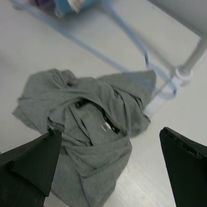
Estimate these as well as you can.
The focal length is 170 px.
Must the jaws be moved left so they line up with the shirt @ (89,125)?
Options: No | Yes
=> Yes
Robot, how far forward along the approach axis is the shirt @ (89,125) from your fingertips?
Options: 41 centimeters | 23 centimeters | 7 centimeters | 13 centimeters
=> 13 centimeters
